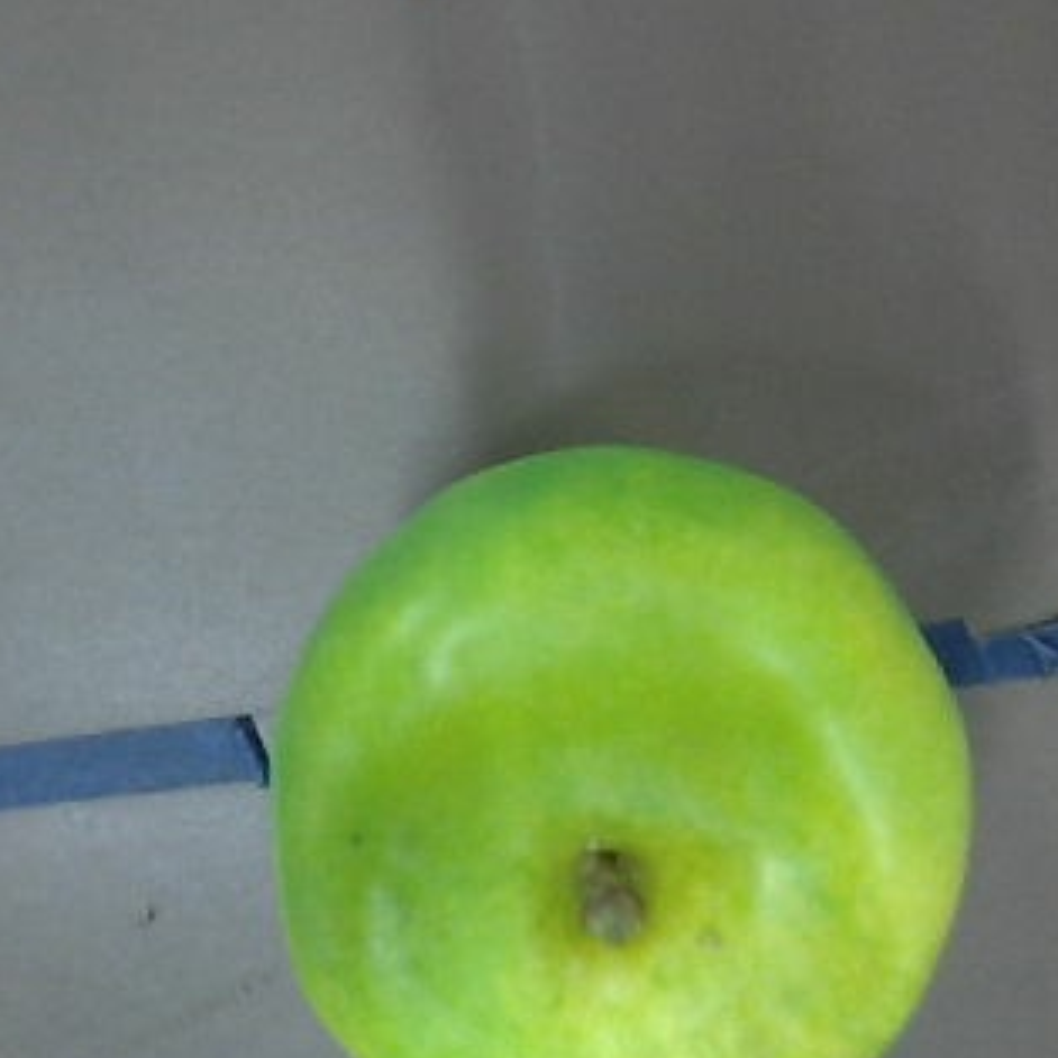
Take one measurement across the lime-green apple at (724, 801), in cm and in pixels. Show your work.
Actual size ≈ 7.4 cm
Endpoints: (277, 801), (968, 801)
Size in pixels = 968 - 277 = 691 px
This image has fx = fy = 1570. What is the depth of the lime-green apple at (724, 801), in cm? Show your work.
Distance = focal length × actual size / size in pixels = 1570 × 7.4 / 691 = 16.8 cm
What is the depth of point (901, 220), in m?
0.205
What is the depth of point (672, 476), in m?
0.172
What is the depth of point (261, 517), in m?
0.219
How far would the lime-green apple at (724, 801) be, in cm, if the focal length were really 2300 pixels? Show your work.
Distance = focal length × actual size / size in pixels = 2300 × 7.4 / 691 = 24.6 cm
